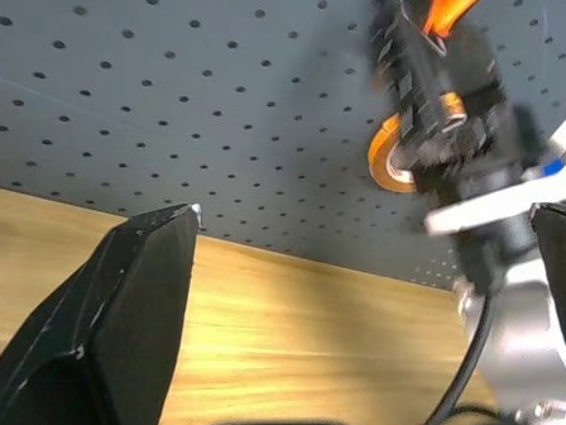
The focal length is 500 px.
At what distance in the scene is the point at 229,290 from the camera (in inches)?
16.26

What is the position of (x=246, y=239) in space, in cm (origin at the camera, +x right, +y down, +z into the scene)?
(-3.0, 2.3, 43.7)

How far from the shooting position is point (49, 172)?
329 millimetres

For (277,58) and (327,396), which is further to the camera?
(327,396)

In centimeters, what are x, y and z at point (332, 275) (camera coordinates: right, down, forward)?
(5.0, 6.2, 50.2)

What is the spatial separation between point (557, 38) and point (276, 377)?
0.318 m

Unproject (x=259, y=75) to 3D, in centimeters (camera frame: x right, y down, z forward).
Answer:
(-1.3, -8.0, 28.6)

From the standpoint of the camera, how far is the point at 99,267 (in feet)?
0.253

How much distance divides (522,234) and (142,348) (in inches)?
6.98

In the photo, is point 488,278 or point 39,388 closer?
point 39,388

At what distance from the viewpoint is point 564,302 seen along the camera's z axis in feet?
0.303

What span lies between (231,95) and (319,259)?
0.235 m

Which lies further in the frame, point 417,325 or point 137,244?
point 417,325

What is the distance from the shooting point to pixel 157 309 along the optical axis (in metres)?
0.085

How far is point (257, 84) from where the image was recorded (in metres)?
0.293

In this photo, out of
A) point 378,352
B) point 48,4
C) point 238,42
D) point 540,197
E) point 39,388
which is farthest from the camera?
point 378,352

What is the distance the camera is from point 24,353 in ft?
0.212

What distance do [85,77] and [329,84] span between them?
0.451 feet

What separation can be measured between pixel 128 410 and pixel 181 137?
0.860ft

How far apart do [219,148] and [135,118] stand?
5.8cm

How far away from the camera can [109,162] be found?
1.083 ft

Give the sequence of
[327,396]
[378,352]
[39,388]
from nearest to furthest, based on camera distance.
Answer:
[39,388] → [327,396] → [378,352]

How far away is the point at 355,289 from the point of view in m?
0.513
